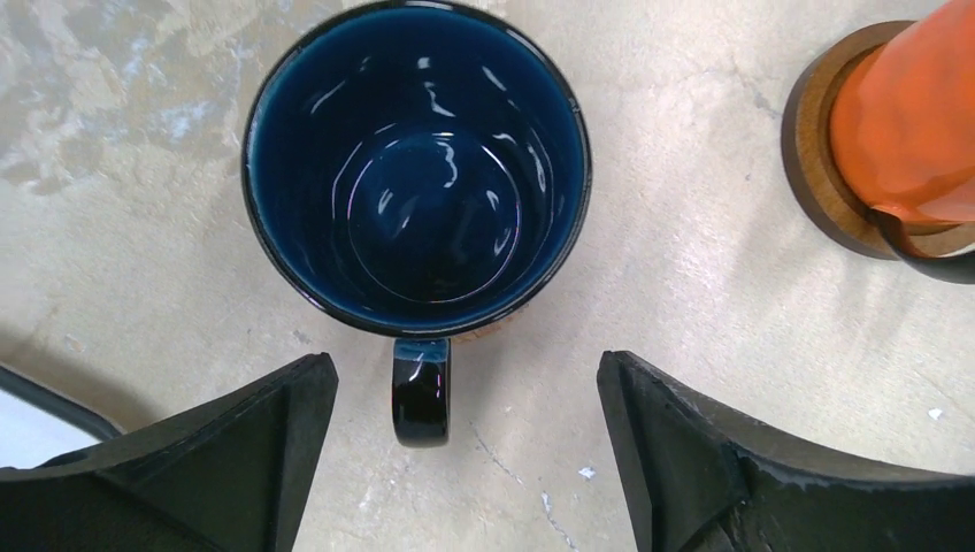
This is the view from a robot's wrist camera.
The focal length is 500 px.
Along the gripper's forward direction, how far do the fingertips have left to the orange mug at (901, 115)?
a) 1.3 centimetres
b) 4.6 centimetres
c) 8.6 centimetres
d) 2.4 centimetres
c
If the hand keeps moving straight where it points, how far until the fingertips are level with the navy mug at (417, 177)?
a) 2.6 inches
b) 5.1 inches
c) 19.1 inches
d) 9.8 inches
a
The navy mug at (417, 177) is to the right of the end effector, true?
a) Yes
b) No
b
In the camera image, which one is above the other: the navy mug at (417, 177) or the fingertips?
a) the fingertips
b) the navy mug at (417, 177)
b
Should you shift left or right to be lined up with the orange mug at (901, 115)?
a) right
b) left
a
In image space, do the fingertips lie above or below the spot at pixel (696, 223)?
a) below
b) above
a
